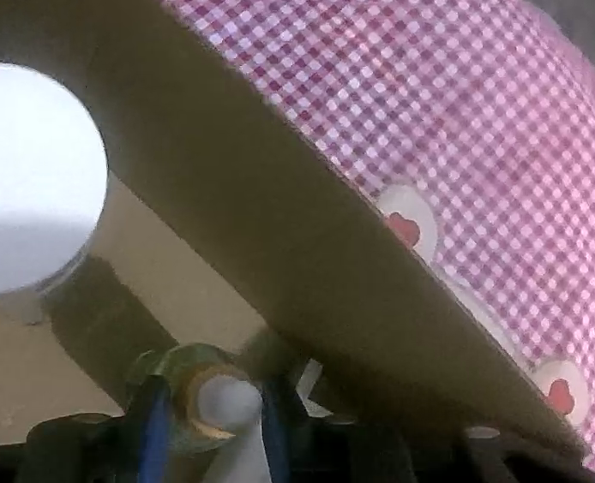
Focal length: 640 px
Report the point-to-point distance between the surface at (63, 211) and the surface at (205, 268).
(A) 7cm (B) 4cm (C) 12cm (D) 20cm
C
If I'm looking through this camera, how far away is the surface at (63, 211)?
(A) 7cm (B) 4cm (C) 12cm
C
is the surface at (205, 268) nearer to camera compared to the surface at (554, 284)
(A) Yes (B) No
A
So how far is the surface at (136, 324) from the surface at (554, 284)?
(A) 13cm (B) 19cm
B
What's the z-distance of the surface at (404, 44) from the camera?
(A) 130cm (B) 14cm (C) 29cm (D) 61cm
C
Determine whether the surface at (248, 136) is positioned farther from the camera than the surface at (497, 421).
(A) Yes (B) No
B
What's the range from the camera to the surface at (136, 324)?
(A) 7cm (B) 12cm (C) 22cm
C
